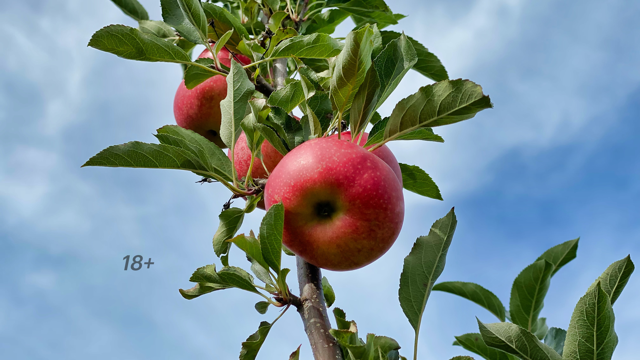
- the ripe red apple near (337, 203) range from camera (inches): 12.4
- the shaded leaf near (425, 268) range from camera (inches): 13.3
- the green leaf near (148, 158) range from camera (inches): 12.9
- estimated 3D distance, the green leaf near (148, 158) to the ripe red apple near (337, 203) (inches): 4.2
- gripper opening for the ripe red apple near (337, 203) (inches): 2.9
